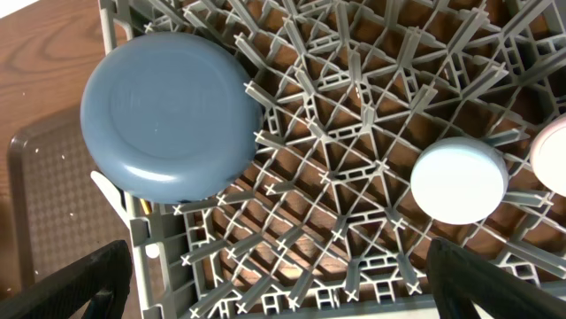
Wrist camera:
From the lens, the surface at <367, 221> is about 32.2cm away.
Between the surface at <30, 222> and the surface at <195, 90>, the one that comes first in depth is the surface at <195, 90>.
From the surface at <414, 84> to the surface at <195, 90> it is 23.8cm.
From where the picture was taken, the surface at <288, 178> is about 36.1cm away.
The distance between the lens and the surface at <165, 168> is 28.4cm.
From the surface at <30, 222> to the surface at <288, 178> it is 45.6cm.
The surface at <414, 84> has a depth from the camera of 31.6cm.
